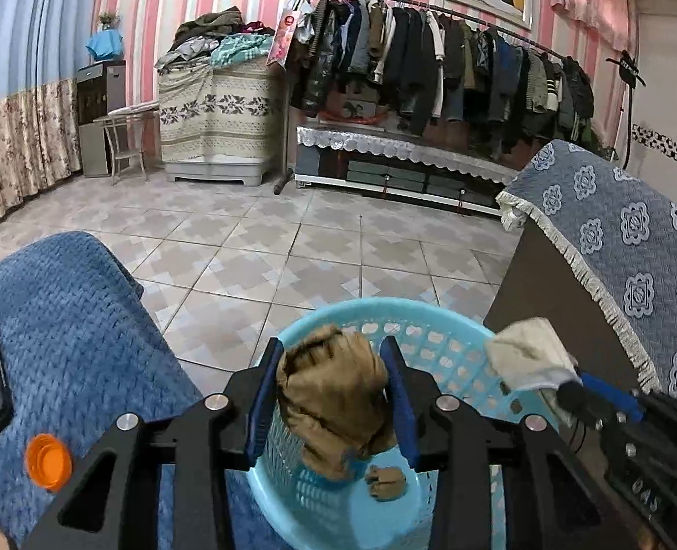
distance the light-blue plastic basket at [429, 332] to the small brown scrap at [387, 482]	20.3cm
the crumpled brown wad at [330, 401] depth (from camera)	9.2cm
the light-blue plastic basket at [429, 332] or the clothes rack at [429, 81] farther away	the clothes rack
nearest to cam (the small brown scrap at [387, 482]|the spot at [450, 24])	the small brown scrap at [387, 482]
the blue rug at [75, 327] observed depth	19.2cm
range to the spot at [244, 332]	86.5cm
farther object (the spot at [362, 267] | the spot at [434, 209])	the spot at [434, 209]
